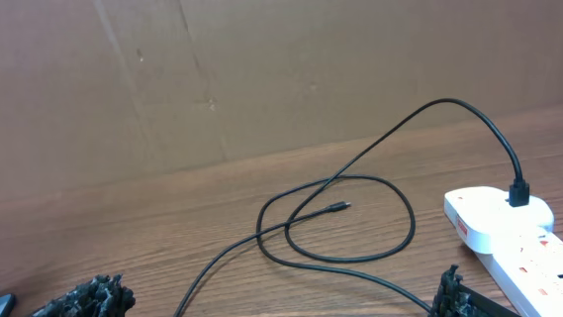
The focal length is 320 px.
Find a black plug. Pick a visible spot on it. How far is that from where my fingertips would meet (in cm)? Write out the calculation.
Where the fingertips would meet: pixel (279, 295), depth ≈ 9.5 cm
Black plug: pixel (518, 188), depth ≈ 26.8 cm
Ahead = object depth - fingertip depth = 26.8 - 9.5 = 17.3 cm
Right of the fingertips ≈ 20.1 cm
Down from the fingertips ≈ -2.5 cm
Total distance = √(ahead² + right² + down²) = √(17.3² + 20.1² + (-2.5)²) = 26.6 cm
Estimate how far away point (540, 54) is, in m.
0.53
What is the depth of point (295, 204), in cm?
45.6
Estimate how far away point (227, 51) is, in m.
0.56
